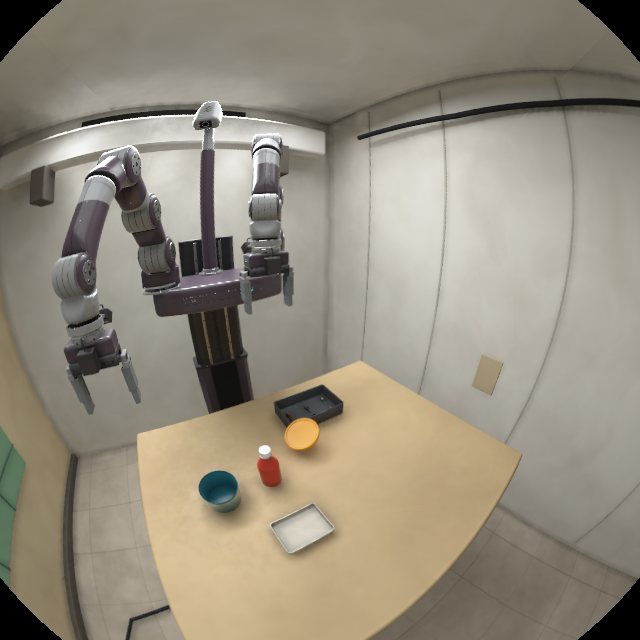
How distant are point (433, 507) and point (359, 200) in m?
1.683

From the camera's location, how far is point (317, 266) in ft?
6.335

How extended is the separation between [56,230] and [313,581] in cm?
190.2

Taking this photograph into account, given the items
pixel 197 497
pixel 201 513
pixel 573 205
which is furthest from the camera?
pixel 573 205

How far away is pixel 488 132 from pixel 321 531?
5.184 ft

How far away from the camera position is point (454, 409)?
1240 mm

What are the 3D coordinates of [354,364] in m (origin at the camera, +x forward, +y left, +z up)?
(1.107, -0.157, -0.202)

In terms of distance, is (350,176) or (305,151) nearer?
(305,151)

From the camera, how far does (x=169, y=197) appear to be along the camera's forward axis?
45.79 inches

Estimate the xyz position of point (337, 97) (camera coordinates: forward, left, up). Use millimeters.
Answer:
(1117, -111, 1408)

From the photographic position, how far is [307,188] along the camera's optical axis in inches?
65.50

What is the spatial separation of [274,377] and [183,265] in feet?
4.545

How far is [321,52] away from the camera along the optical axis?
0.658m

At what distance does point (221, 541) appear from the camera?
1.176ft

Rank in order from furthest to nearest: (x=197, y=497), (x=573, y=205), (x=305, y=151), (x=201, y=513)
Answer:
1. (x=305, y=151)
2. (x=573, y=205)
3. (x=197, y=497)
4. (x=201, y=513)

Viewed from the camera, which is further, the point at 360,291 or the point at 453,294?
the point at 360,291

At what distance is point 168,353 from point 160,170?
1177 millimetres

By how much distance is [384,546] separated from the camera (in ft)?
1.186

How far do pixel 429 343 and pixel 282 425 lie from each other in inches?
38.35

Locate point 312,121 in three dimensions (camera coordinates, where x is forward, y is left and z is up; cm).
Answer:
(147.8, 5.8, 152.8)

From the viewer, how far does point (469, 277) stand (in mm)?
1050

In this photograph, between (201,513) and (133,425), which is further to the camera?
(133,425)

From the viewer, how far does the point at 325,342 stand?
7.294ft
